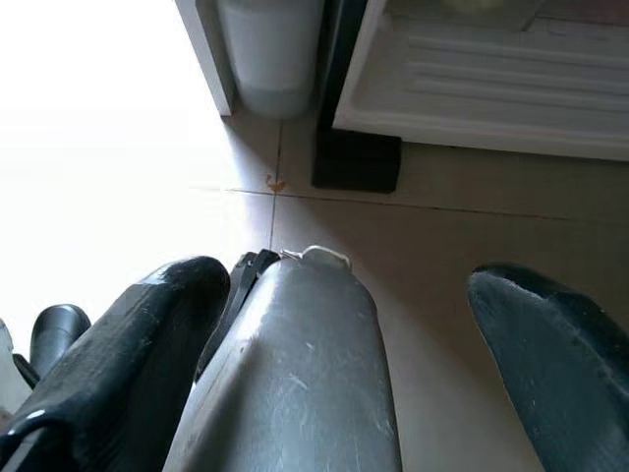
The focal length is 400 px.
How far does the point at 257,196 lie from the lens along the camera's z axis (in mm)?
556

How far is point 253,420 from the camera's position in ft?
0.319

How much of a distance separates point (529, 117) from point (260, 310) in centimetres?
47.5

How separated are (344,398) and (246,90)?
17.93 inches

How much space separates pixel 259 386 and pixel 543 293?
7.3 centimetres

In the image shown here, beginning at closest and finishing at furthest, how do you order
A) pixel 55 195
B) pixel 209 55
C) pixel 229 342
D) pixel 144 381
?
pixel 144 381
pixel 229 342
pixel 209 55
pixel 55 195

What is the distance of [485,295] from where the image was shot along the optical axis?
0.310ft

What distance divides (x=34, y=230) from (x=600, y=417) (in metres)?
0.638

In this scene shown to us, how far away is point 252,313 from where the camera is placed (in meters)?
0.145

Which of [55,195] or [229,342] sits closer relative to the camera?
[229,342]

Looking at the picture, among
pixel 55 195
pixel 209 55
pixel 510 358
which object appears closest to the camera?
pixel 510 358

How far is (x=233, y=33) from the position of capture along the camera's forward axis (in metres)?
0.389

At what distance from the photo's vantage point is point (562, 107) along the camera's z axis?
19.21 inches

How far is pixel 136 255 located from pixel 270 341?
473 millimetres

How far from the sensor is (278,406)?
10.1 cm

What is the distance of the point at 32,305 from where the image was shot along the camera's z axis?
1.707 ft

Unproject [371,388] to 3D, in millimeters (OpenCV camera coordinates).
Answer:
(17, 45, 117)

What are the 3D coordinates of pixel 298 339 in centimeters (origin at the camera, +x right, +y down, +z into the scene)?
(-0.5, 3.4, 12.8)

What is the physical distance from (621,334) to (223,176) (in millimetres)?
535

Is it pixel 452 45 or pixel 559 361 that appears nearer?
pixel 559 361

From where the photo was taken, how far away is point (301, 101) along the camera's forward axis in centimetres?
51.1

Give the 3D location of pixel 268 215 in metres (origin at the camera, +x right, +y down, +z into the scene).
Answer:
(-0.065, -0.026, 0.553)
